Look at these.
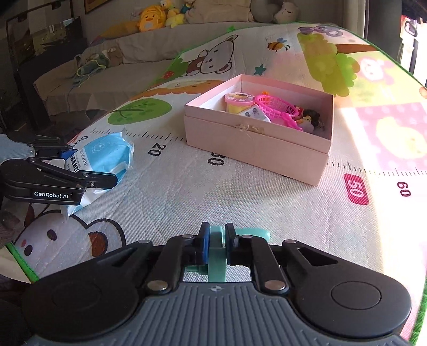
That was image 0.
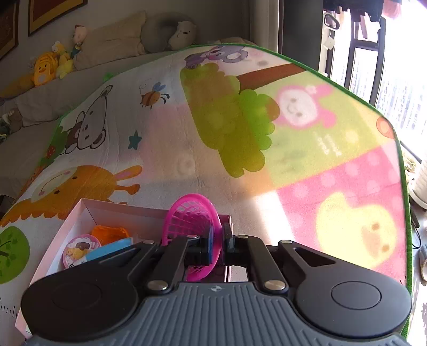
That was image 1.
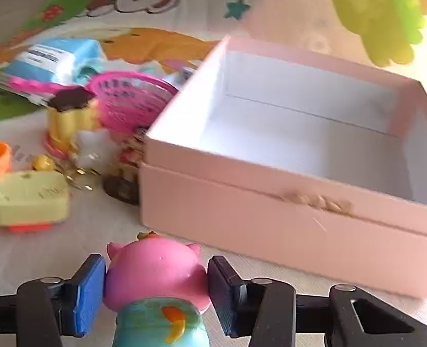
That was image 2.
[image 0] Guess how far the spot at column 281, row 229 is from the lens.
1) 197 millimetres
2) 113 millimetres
1)

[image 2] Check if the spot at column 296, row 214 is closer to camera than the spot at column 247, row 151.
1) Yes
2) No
1)

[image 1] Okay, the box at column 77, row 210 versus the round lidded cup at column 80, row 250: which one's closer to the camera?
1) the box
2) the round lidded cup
2)

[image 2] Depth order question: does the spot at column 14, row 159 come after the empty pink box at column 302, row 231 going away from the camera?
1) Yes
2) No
1)

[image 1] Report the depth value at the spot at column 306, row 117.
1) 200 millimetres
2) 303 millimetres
2)

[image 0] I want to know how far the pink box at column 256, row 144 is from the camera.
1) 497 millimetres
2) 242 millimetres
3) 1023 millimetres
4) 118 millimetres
2)

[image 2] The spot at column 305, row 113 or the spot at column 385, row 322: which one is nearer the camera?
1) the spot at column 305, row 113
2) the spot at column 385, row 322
2)

